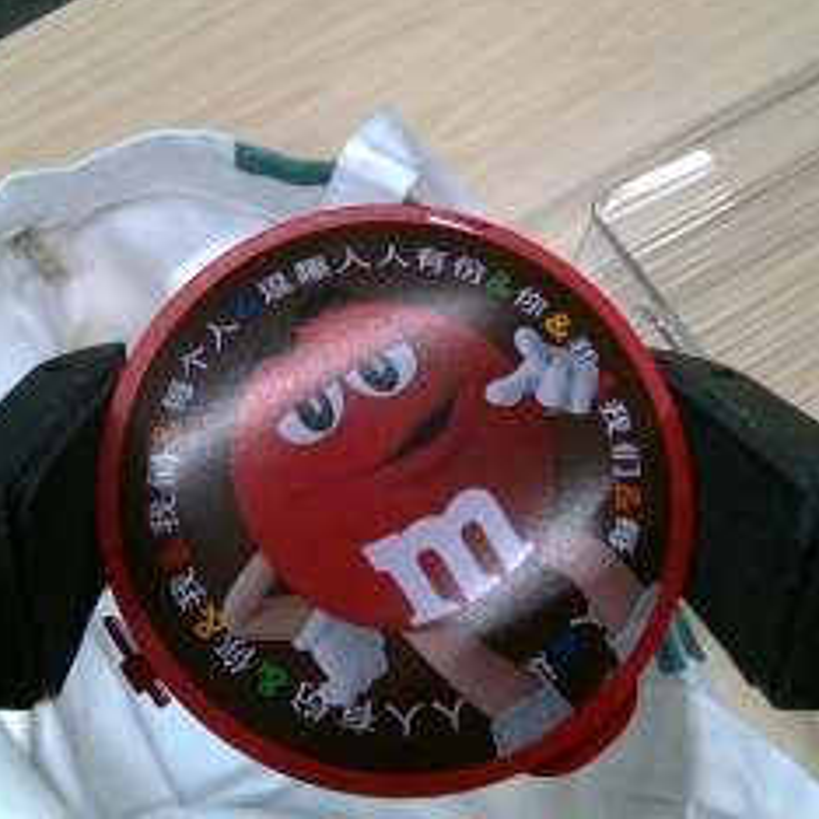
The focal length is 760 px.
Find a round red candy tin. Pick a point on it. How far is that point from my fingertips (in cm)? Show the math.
Where the fingertips would meet: pixel (400, 412), depth ≈ 11.2 cm
Round red candy tin: pixel (397, 495), depth ≈ 7.1 cm
Forward = object depth - fingertip depth = 7.1 - 11.2 = -4.1 cm
Right of the fingertips ≈ -0.4 cm
Down from the fingertips ≈ 0.7 cm
Total distance = sqrt(forward^2 + right^2 + down^2) = sqrt((-4.1)^2 + (-0.4)^2 + 0.7^2) = 4.2 cm
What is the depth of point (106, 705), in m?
0.271
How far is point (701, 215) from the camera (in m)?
0.311
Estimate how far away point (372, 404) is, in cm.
7.2
